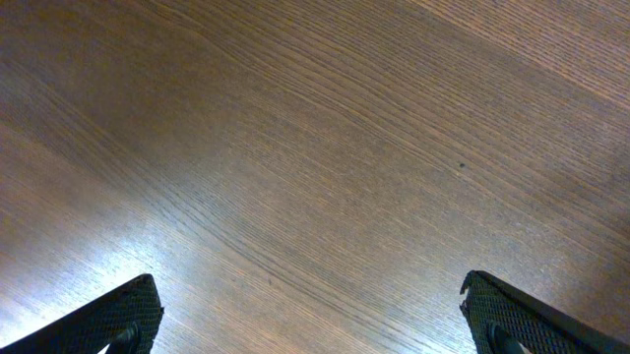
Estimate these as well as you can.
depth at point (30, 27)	31.7 cm
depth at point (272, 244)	30.5 cm
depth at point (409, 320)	29.2 cm
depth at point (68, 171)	33.6 cm
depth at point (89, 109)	31.9 cm
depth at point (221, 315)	32.9 cm
